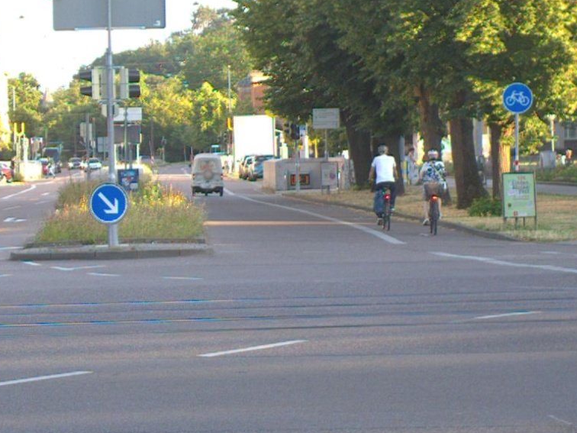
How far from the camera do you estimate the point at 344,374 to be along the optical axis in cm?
1836

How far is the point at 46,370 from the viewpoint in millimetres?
18909

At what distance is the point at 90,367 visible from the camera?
19119 mm

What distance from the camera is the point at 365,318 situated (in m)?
23.8

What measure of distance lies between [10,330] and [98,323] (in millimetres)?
1086

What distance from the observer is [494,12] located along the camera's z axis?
5774cm

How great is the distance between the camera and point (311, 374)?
1836 cm

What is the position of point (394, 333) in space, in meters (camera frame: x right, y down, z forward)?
(0.88, 0.97, 21.94)

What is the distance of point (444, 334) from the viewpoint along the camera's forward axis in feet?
71.0

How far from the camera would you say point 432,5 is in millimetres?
59610

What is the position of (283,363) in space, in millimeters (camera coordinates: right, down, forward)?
(-35, 1080, 19305)

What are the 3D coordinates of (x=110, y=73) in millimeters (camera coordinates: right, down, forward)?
(-3136, -2496, 46009)

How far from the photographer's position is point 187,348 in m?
20.4
